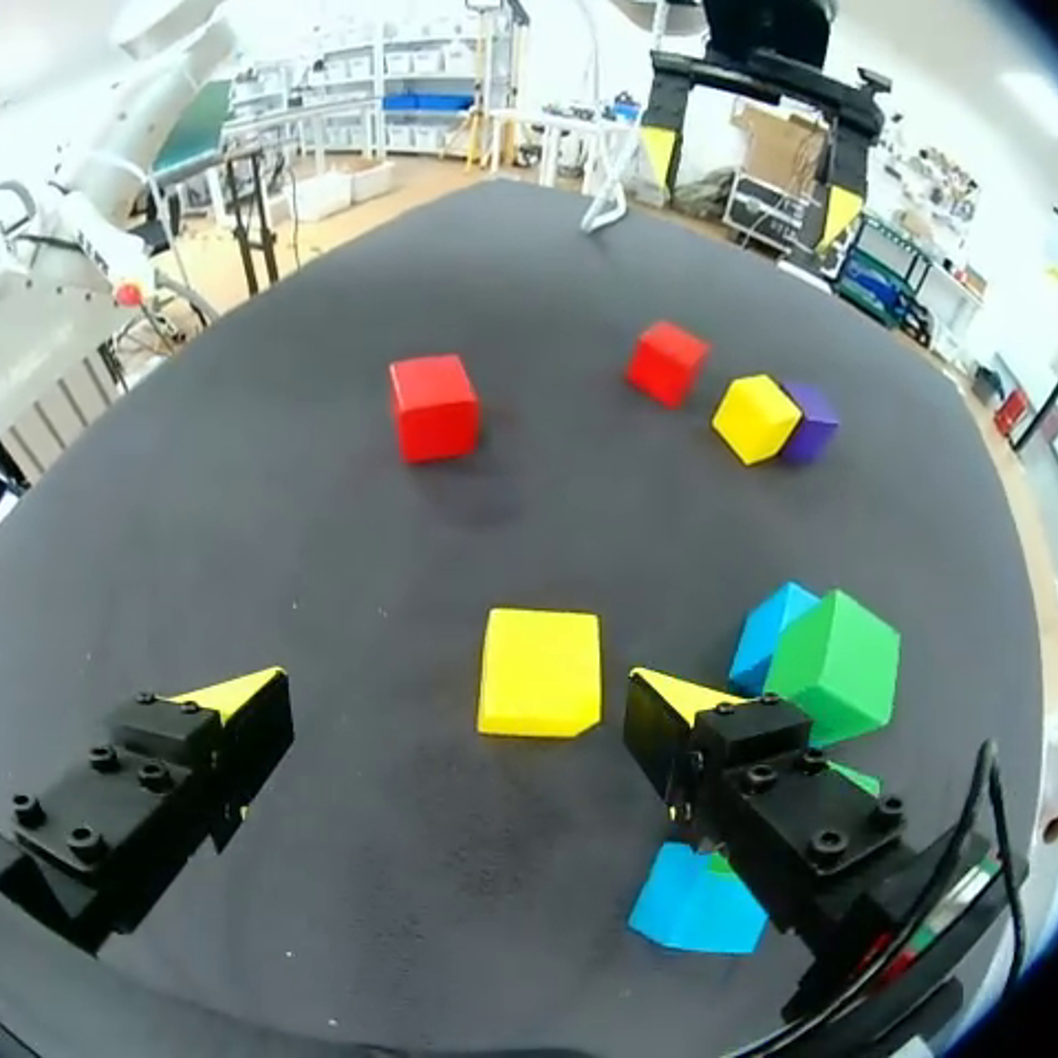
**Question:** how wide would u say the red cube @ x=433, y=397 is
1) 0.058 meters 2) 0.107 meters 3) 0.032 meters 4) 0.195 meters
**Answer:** 3

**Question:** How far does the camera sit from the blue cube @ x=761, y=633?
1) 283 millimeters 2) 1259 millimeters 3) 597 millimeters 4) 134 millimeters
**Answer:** 4

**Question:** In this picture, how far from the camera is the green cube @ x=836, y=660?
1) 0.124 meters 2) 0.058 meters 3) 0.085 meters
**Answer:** 3

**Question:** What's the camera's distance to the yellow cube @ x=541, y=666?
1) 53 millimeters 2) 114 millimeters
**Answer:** 2

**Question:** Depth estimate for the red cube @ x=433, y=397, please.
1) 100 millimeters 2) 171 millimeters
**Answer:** 2

